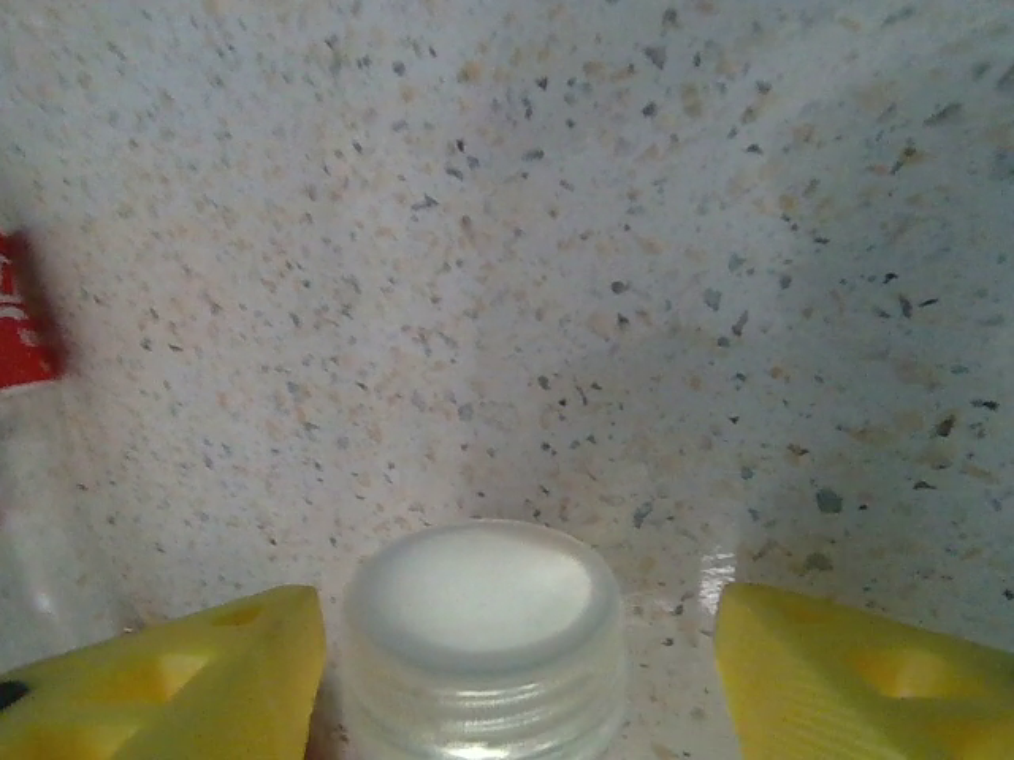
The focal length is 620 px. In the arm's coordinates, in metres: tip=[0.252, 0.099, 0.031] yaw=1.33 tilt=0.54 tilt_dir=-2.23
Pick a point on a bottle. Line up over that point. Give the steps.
Bottle: at (60, 605)
Spot straight below the gripper: (518, 616)
Error right in the picture ≈ -0.145 m
Error up in the picture ≈ -0.044 m
Picture right, in the arm's axes = (cos(yaw), sin(yaw)) = (cos(1.33), sin(1.33)) = (0.238, 0.971)
Picture up, in the arm's axes = (-sin(yaw), cos(yaw)) = (-0.971, 0.238)
Move = error right × picture right + error up × picture up = -0.145 × (0.238, 0.971) + (-0.044) × (-0.971, 0.238) = (0.008, -0.151) m
Target = tip + move = (0.252, 0.099) + (0.008, -0.151) = (0.260, -0.052) m
Distance to move = √(0.008² + (-0.151)²) = 0.151 m
Already lined up (within 0.02 m)? 0.151 ≥ 0.02, so no
